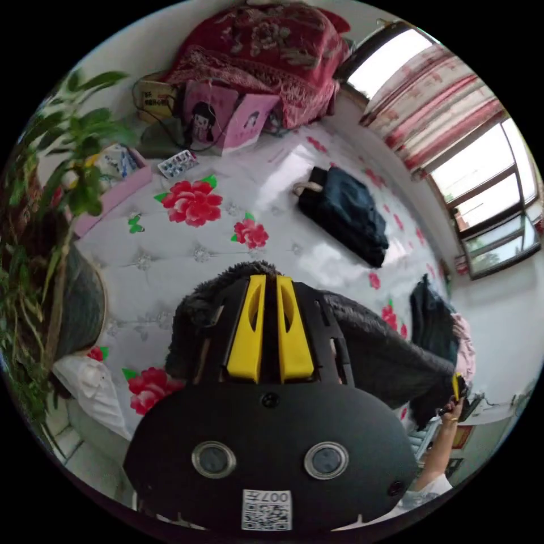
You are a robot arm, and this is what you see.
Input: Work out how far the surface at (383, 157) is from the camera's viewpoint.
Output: around 36.5 inches
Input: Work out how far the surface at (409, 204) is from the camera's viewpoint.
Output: around 42.4 inches
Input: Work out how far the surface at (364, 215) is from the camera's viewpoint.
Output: around 16.0 inches
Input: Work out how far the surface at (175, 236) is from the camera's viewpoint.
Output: around 10.1 inches
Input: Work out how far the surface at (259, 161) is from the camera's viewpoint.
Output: around 16.0 inches
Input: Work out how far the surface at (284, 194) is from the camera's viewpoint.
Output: around 15.9 inches
